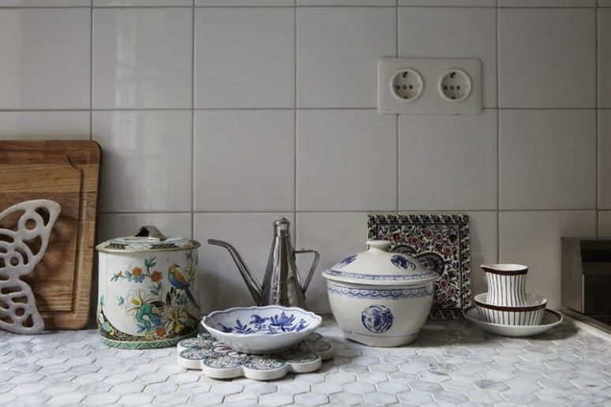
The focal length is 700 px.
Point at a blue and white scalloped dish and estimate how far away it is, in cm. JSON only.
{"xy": [262, 327], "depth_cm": 95.2}
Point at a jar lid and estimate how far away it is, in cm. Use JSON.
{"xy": [380, 268], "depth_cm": 92.8}
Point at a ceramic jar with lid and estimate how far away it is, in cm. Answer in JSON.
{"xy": [147, 289], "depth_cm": 94.0}
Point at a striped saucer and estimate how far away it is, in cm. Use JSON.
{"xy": [515, 329], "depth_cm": 97.8}
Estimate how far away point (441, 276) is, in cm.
110.9
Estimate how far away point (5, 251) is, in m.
1.027
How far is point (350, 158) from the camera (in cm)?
111.7
